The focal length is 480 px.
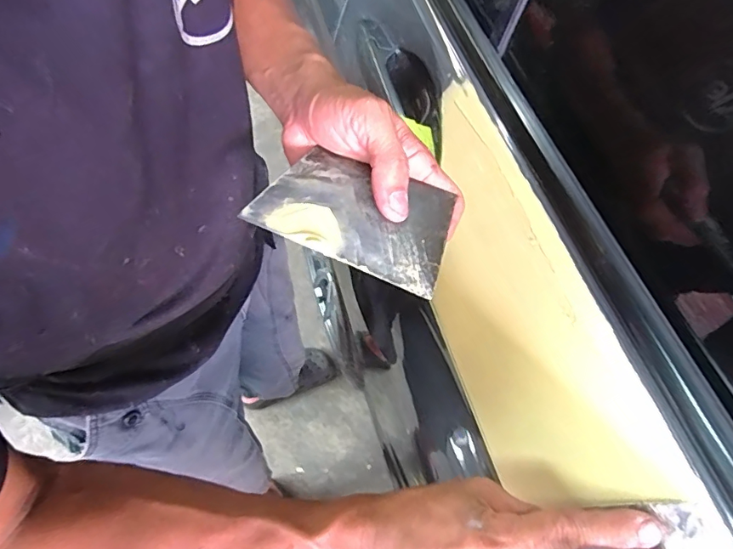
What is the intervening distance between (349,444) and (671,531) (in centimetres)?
103.7

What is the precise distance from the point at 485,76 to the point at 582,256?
18.7 centimetres

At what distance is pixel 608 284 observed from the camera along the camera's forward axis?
1.018 ft

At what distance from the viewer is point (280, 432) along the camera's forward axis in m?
1.262

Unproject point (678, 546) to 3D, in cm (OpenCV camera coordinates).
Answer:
(16.9, 14.7, 25.8)

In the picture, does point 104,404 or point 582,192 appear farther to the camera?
point 104,404

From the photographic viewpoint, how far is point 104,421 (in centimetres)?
46.4

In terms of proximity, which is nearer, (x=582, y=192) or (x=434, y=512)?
(x=434, y=512)

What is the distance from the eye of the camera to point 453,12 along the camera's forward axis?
0.449 meters

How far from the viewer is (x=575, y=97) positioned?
50.7cm

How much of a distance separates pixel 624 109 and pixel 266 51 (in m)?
0.346

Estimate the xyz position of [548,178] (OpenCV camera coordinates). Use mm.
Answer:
(135, -72, 352)

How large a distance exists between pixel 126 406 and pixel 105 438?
4.2 cm

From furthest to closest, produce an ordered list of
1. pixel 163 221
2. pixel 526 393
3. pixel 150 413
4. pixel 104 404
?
1. pixel 150 413
2. pixel 104 404
3. pixel 526 393
4. pixel 163 221

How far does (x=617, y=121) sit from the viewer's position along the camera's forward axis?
1.518 ft

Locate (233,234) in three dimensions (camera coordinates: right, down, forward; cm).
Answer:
(-11.0, -3.3, 40.1)

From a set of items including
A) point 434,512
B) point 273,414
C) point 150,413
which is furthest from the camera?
point 273,414

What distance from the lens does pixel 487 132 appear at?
0.400 m

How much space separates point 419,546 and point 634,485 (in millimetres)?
134

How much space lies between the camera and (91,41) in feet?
0.689

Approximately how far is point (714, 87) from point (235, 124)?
423 millimetres

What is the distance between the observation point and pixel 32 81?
19.2 cm
